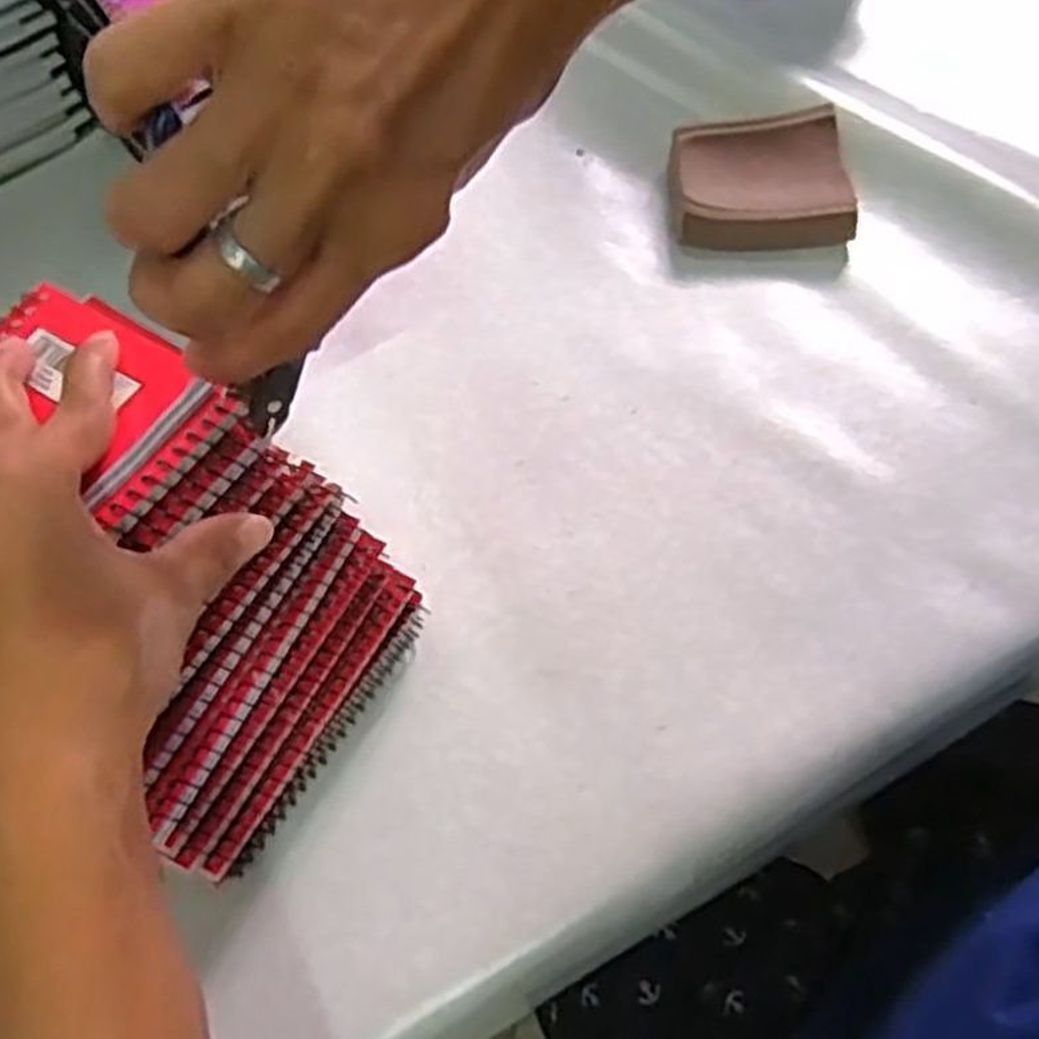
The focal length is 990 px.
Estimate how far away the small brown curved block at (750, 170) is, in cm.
52.9
